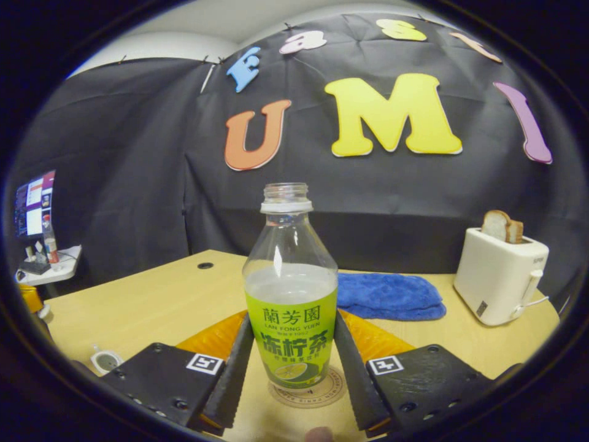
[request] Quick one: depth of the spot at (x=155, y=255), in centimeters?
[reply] 78.1cm
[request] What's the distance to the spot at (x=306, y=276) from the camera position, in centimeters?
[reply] 10.0cm
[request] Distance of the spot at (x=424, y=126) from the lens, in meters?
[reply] 0.409m
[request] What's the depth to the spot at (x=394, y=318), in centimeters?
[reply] 26.7cm
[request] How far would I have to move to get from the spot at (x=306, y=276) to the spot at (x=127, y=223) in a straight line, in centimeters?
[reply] 102.3cm
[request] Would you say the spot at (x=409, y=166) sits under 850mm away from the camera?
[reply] yes
